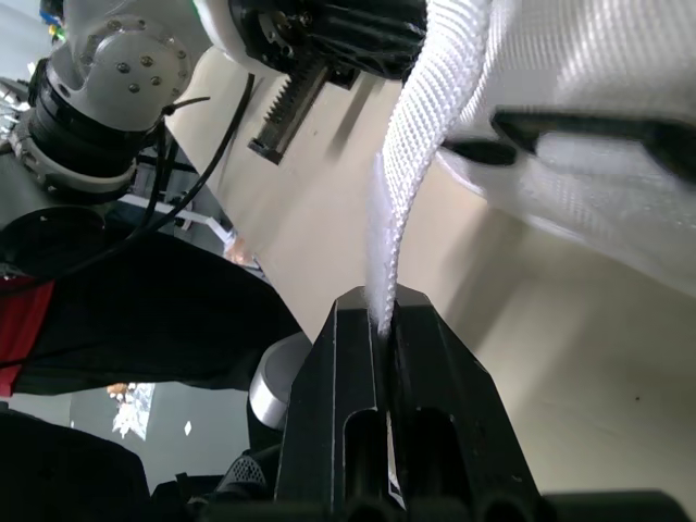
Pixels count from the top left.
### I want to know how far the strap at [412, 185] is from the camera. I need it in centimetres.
7.0

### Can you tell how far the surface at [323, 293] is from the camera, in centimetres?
19.7

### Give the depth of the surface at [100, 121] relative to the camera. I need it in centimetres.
21.7

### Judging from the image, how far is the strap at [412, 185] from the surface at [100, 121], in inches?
8.3

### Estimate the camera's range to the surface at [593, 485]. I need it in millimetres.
105

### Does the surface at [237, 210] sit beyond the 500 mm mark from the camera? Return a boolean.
false

